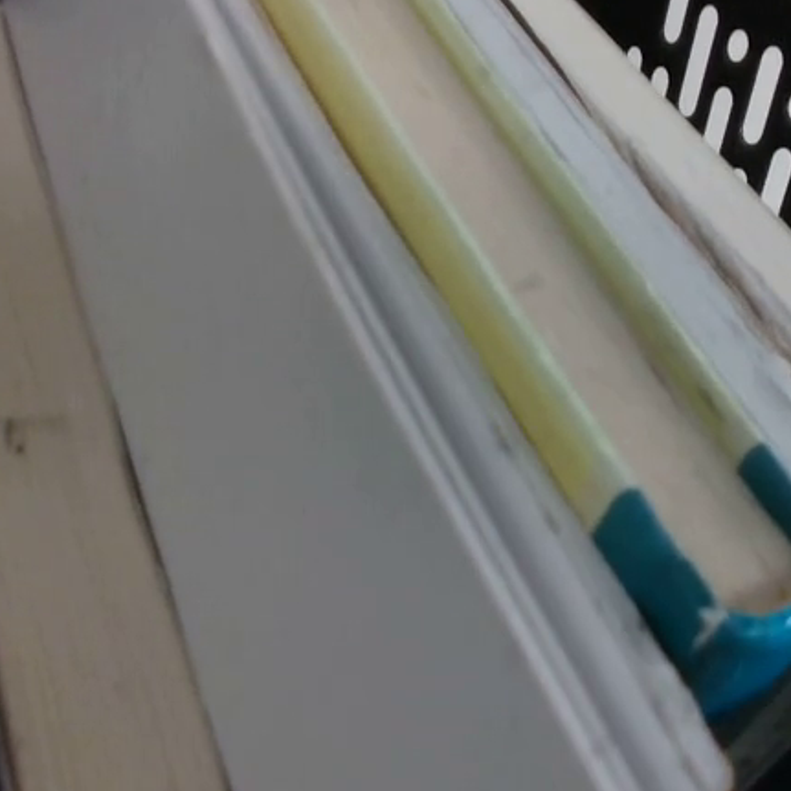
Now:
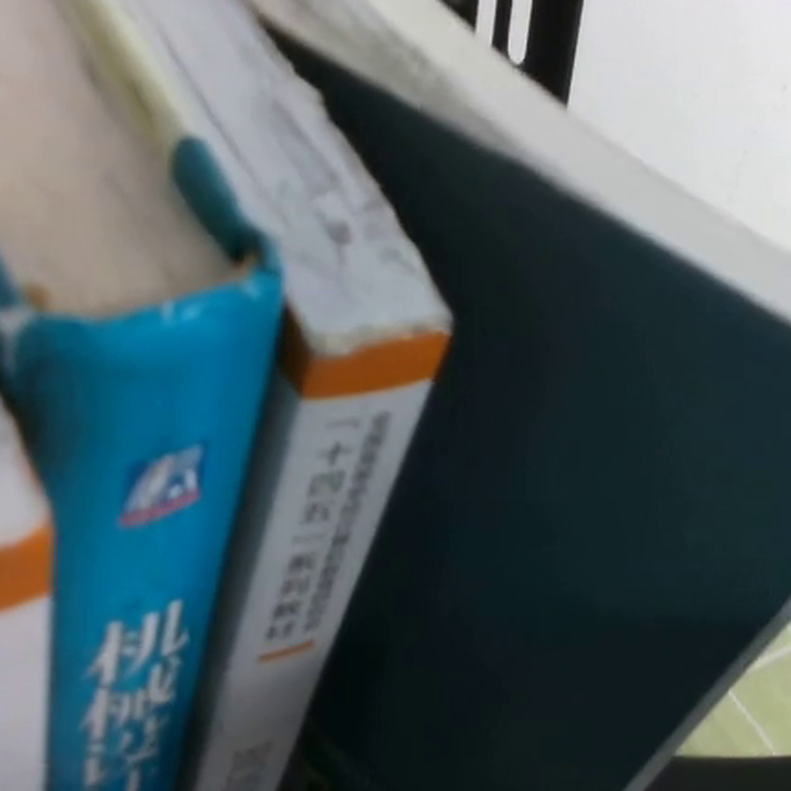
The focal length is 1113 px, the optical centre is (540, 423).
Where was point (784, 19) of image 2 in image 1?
out of view
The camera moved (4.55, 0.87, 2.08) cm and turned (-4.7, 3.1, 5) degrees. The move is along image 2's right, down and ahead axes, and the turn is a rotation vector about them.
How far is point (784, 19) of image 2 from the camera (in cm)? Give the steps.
Same point in image 1: out of view, so can't triangulate
Depth ≈ 46.1 cm
